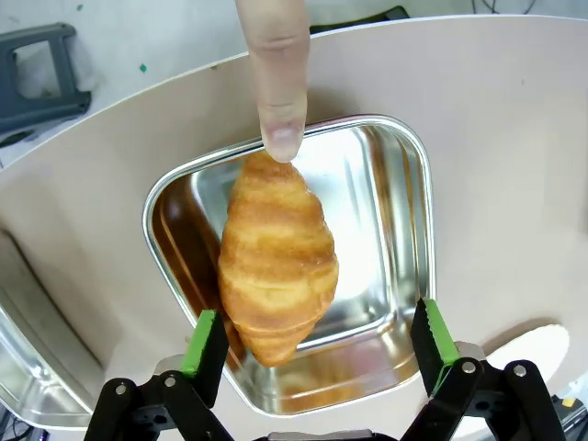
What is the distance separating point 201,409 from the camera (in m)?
0.081

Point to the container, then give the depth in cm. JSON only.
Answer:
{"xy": [412, 156], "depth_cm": 14.0}

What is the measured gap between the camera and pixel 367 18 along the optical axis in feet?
2.718

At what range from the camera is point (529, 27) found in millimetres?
154

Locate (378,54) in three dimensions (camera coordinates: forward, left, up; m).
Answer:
(0.160, -0.045, 0.092)

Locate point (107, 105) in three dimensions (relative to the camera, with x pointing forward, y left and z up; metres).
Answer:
(0.864, 0.571, 0.368)

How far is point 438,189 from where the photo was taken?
0.669 ft

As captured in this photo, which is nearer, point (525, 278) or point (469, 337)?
point (525, 278)

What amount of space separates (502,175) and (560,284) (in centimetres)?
18.0

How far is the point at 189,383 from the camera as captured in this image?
0.302ft

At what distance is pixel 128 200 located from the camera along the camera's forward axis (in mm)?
182

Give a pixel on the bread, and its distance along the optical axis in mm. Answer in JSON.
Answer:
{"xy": [276, 256], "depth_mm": 164}

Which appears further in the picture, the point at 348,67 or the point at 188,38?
the point at 188,38

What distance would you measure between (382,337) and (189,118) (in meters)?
0.199

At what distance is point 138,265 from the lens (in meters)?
0.203

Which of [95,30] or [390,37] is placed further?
[95,30]

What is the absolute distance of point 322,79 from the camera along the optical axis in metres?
0.164

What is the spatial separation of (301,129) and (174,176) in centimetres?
5.3

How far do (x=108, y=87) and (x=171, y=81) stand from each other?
2.987 ft
